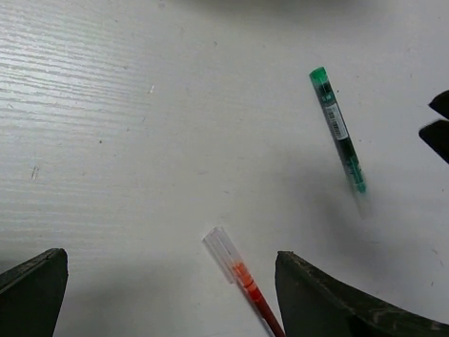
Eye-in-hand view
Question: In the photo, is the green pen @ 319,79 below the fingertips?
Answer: no

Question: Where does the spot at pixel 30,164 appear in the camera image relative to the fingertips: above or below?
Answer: above

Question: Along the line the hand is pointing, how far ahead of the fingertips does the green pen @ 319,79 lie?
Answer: 17.8 cm

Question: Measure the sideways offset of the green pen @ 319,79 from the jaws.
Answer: 10.8 cm right

